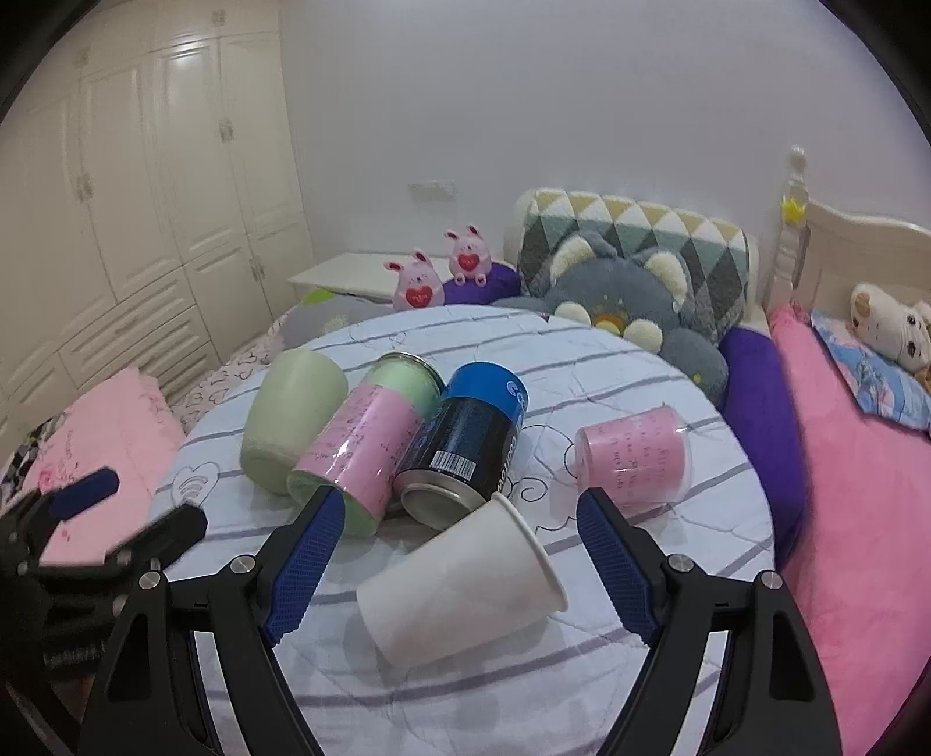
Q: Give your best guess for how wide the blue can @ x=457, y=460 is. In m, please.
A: 0.059 m
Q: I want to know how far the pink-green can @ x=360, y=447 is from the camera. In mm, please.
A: 211 mm
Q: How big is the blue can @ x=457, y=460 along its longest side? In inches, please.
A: 4.8 in
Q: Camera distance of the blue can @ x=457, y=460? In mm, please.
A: 198 mm
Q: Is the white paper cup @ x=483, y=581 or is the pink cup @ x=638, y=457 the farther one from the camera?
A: the pink cup
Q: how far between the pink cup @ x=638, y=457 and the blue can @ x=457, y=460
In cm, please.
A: 10.9 cm
